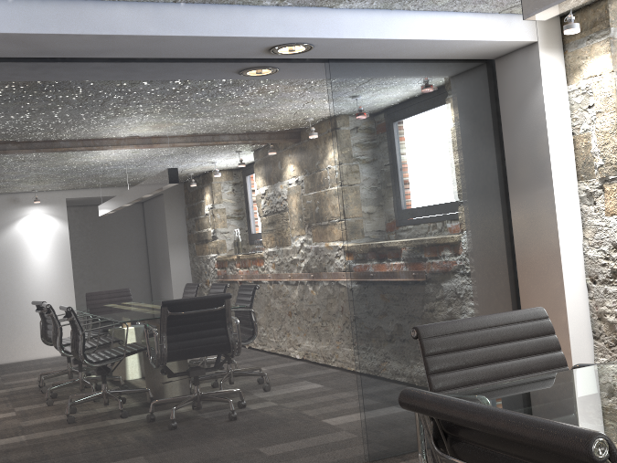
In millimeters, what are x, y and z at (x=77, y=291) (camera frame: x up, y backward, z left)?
(-261, -3530, 999)

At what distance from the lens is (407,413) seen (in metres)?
4.10

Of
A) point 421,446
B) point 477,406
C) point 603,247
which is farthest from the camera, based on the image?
point 603,247

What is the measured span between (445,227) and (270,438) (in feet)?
4.62

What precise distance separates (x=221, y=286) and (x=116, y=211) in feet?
1.93

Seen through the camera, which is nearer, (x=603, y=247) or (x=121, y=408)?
(x=121, y=408)

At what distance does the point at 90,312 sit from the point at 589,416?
2474mm

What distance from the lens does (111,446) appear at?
11.6ft

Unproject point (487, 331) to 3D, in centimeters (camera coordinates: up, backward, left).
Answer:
(-30, -239, -53)

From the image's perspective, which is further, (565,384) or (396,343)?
(396,343)

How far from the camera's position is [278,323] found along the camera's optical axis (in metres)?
3.88

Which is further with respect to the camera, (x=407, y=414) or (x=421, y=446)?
(x=407, y=414)

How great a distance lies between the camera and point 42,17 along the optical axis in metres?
3.14

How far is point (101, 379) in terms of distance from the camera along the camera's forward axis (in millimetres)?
3548

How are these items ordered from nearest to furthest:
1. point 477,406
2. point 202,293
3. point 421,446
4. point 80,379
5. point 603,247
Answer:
point 477,406 → point 421,446 → point 80,379 → point 202,293 → point 603,247

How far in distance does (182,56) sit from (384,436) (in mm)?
2081

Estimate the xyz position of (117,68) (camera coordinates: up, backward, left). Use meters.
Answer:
(0.73, -3.65, 0.86)

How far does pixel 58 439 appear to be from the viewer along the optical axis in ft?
11.4

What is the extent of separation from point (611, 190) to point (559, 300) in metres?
0.61

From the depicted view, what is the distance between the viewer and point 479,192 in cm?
434

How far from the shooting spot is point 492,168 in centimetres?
439

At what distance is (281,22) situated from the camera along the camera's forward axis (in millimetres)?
3530

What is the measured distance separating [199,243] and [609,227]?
6.52 ft
